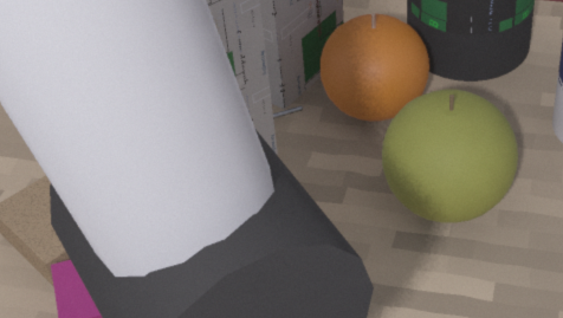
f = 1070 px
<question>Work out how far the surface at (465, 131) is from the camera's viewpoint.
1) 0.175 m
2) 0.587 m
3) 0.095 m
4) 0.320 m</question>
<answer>2) 0.587 m</answer>
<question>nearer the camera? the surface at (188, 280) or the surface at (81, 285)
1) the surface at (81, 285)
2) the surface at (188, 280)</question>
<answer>2) the surface at (188, 280)</answer>
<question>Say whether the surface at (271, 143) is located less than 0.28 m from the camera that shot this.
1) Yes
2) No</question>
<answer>2) No</answer>
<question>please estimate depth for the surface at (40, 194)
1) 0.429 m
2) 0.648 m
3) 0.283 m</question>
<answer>2) 0.648 m</answer>
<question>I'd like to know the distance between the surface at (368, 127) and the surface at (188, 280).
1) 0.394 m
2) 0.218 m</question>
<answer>1) 0.394 m</answer>
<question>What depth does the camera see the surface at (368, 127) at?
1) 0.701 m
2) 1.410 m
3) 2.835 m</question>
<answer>1) 0.701 m</answer>
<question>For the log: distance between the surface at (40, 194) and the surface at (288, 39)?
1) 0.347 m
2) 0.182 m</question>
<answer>2) 0.182 m</answer>
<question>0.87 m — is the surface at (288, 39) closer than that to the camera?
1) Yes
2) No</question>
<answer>1) Yes</answer>
